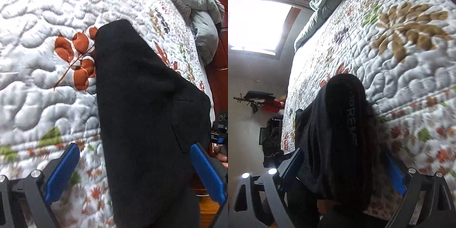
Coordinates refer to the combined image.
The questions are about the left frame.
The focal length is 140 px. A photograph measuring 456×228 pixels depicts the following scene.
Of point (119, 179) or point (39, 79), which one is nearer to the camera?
point (39, 79)

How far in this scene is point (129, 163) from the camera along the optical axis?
0.145m

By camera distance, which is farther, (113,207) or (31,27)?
(113,207)

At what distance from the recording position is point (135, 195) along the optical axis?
0.141 m

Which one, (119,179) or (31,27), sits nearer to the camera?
(31,27)

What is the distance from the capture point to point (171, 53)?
1.049 ft

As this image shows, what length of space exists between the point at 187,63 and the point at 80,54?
42.7 centimetres

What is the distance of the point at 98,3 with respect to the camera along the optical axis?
159 millimetres

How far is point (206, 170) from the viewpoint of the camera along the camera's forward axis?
0.081 m

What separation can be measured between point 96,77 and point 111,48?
0.036 metres

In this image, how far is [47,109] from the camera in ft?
0.358

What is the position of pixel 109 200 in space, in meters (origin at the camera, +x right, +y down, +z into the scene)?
(-0.008, 0.099, 0.140)

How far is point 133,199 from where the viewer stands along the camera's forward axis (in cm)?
13.9

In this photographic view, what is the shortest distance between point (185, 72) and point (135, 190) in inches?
14.57

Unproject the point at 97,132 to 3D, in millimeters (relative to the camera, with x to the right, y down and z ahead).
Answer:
(-17, 20, 147)

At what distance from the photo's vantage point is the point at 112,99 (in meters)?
0.143

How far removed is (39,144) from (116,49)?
119mm
